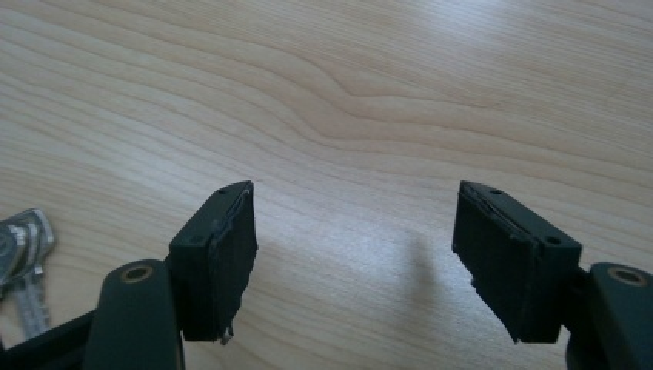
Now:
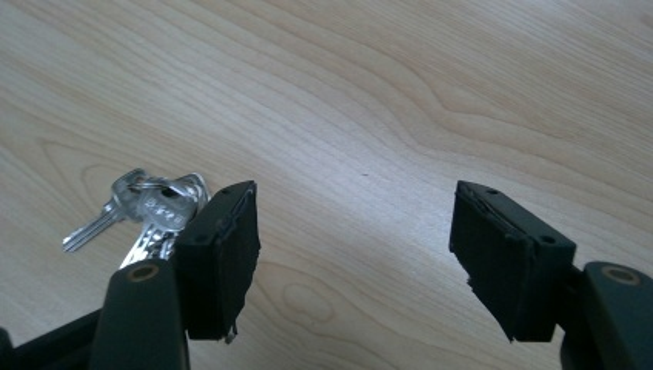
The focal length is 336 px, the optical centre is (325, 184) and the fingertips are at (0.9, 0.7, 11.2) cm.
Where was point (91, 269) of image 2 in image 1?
out of view
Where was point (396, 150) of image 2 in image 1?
[296, 146]
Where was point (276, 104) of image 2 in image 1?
[148, 115]
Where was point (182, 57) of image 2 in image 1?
[34, 80]
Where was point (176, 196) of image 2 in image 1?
out of view
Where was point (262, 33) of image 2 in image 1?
[133, 44]
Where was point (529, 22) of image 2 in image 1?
[428, 2]
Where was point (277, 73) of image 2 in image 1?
[151, 82]
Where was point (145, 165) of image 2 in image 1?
out of view
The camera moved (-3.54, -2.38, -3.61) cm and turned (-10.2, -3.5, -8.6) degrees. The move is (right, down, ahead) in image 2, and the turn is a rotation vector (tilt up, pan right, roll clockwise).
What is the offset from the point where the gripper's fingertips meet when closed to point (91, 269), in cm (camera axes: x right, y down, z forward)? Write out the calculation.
Same point in image 1: out of view, so can't triangulate
Depth ≈ 15.9 cm
Right of the camera = (x - centre x) × depth / focal length = (91 - 325) × 15.9 / 336 = -11.1 cm
Down from the camera = (y - centre y) × depth / focal length = (269 - 184) × 15.9 / 336 = 4.0 cm
From the fingertips = (right, down, depth) - fingertips = (-11.1, 4.0, 15.9) - (0.9, 0.7, 11.2) = (-12.0, 3.3, 4.7) cm
Would the fingertips close on that exact spot? no
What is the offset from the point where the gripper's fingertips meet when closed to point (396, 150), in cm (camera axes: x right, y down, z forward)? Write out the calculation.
Same point in image 1: (296, 146)
Lens distortion: small
With the camera's turn undone = (296, 146) rotated by (10.2, 3.5, 8.6) degrees = (327, 81)
Parallax in x = 327 - 396 = -69 px
Pixels from centre = 327 - 325 = 2 px
Depth = (focal length × move right - pixels from centre × move ahead) / parallax = (336 × (-3.54) - 2 × (-3.61)) / (-69) = (-1189.44 - (-7.22)) / (-69) = -1182.22 / (-69) = 17.1 cm
Right of the camera = (x - centre x) × depth / focal length = (396 - 325) × 17.1 / 336 = 3.6 cm
Down from the camera = (y - centre y) × depth / focal length = (150 - 184) × 17.1 / 336 = -1.7 cm
From the fingertips = (right, down, depth) - fingertips = (3.6, -1.7, 17.1) - (0.9, 0.7, 11.2) = (2.7, -2.4, 5.9) cm
Would the fingertips close on that exact spot? no
